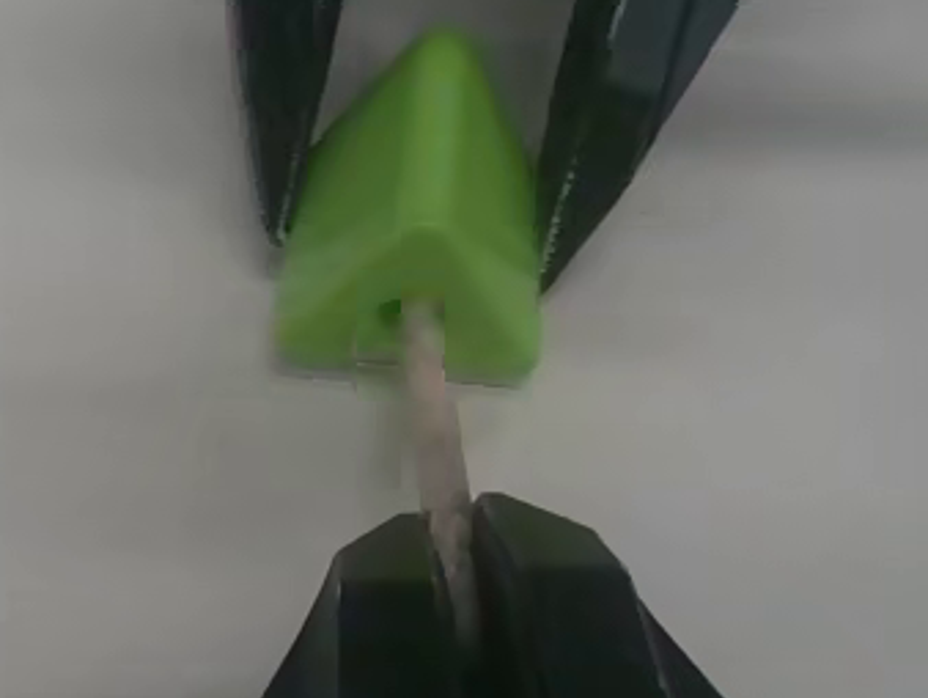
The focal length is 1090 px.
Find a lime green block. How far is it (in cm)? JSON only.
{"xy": [415, 221], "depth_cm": 11.4}
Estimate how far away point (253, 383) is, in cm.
13.7
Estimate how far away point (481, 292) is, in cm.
12.0
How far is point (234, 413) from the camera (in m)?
0.135
